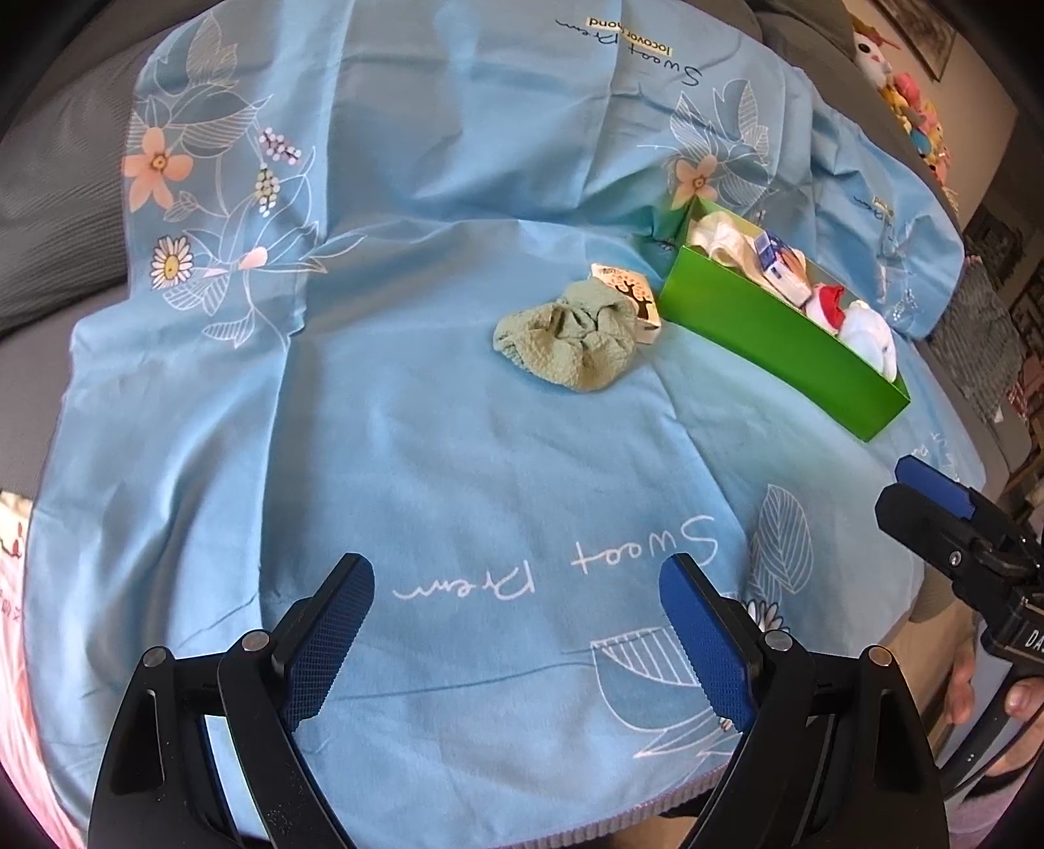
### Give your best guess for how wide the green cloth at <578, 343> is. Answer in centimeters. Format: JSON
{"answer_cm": 7.5}

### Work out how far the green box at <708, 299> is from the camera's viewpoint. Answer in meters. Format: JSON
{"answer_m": 0.290}

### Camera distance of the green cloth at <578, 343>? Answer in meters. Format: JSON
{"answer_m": 0.250}

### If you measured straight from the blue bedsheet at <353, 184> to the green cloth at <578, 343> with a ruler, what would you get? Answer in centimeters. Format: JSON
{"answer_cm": 27.1}

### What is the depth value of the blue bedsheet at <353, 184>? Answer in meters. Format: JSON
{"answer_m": 0.299}

